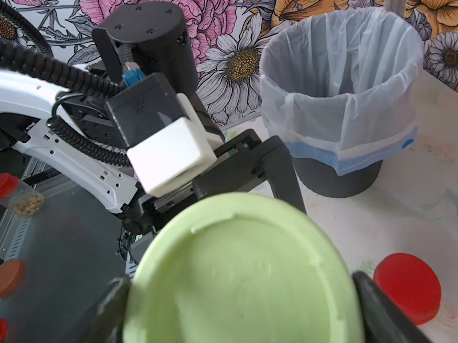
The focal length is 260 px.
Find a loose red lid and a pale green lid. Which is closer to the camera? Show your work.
Loose red lid: pixel (407, 287), depth ≈ 31.0 cm
Pale green lid: pixel (242, 279), depth ≈ 8.4 cm
Comparison: 8.4 < 31.0
Closer to the camera: pale green lid
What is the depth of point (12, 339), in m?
0.541
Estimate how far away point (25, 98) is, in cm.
28.6
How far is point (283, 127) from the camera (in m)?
0.388
